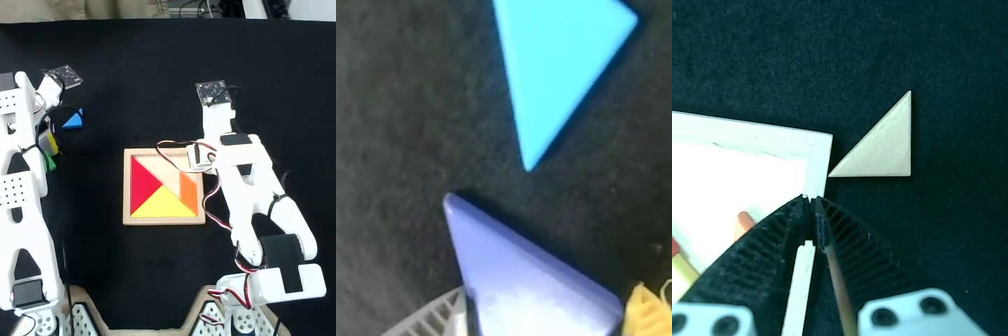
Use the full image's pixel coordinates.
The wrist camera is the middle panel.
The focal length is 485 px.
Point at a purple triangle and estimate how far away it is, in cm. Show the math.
Pixel: (531, 317)
Endpoints: (477, 319), (600, 285)
Size in pixels = √((600 − 477)² + (319 − 285)²) = 128 px
Physical size ≈ 2.9 cm
Distance from the camera = focal length × physical size ÷ size in pixels = 485 × 2.9 ÷ 128 = 11.0 cm
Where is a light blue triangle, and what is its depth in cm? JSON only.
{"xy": [553, 47], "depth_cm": 9.4}
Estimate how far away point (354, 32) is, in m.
0.10
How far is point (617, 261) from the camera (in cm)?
11.4
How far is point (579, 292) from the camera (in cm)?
10.6
